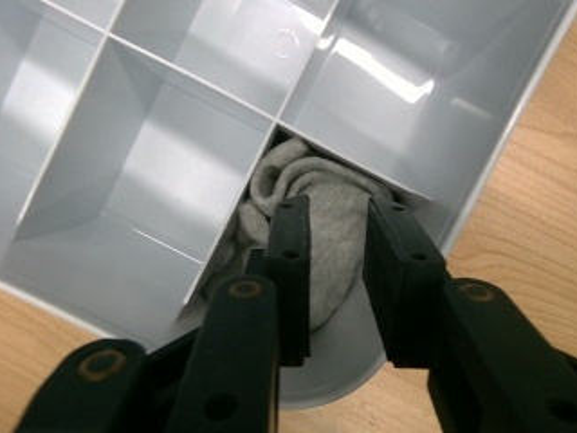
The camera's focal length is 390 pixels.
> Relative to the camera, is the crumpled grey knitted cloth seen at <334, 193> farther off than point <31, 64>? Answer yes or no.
no
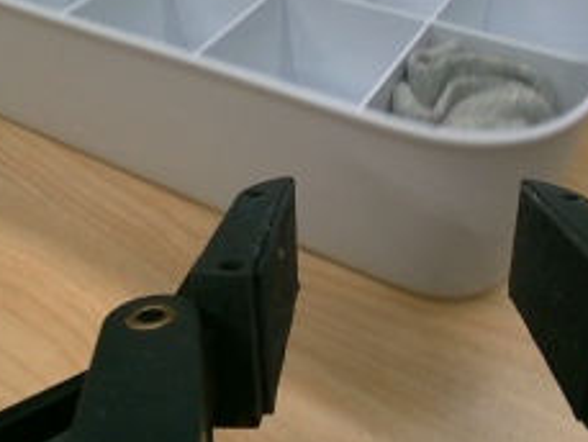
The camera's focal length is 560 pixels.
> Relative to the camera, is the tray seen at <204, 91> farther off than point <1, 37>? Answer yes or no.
no
